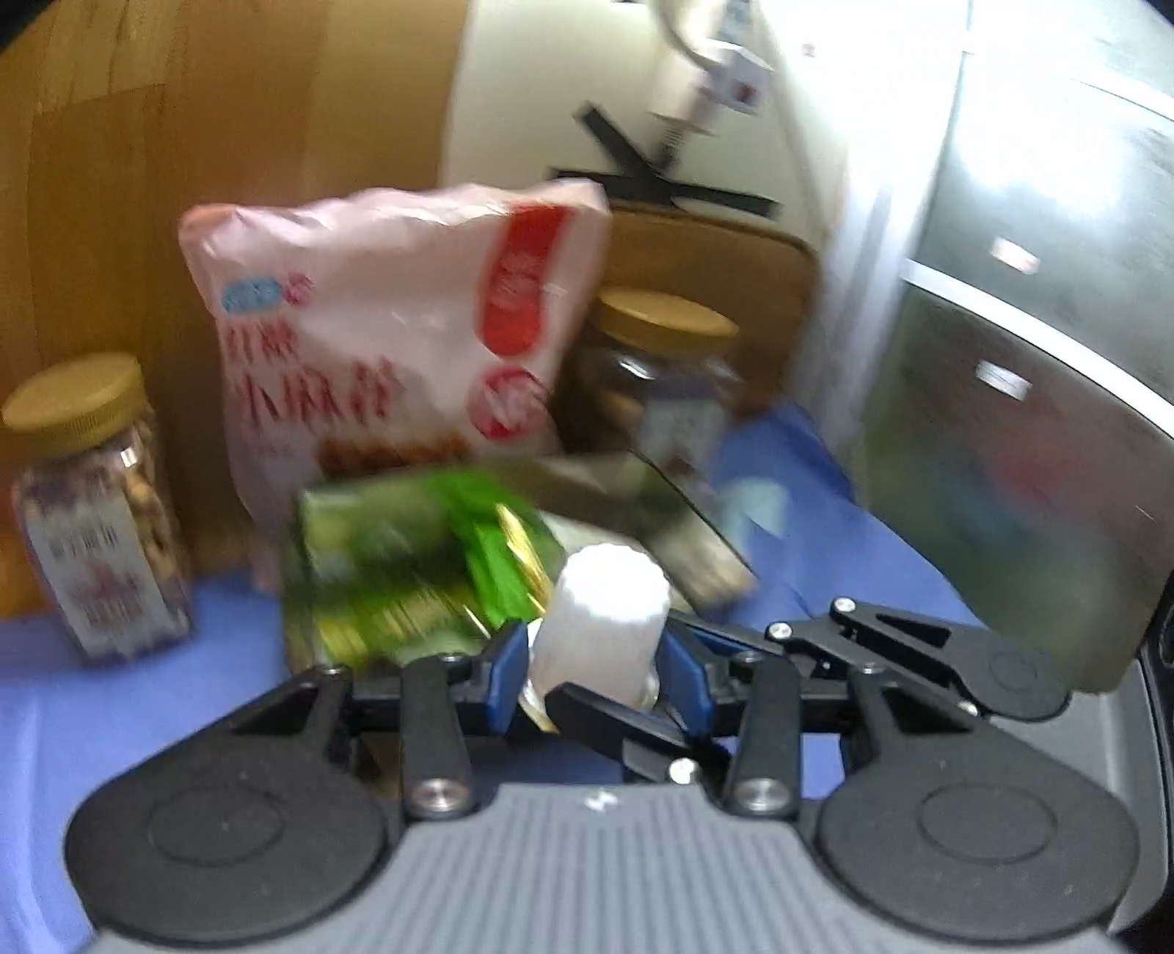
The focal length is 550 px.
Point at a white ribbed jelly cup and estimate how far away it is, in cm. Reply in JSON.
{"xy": [599, 624], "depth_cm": 13.2}
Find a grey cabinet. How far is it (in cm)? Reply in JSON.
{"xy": [1028, 441], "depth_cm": 38.3}
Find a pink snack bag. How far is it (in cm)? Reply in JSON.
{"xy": [397, 353], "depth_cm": 25.6}
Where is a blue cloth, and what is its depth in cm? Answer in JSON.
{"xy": [808, 529], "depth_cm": 42.0}
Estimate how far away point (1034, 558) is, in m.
0.40
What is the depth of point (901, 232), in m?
0.43
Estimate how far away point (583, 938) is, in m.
0.04
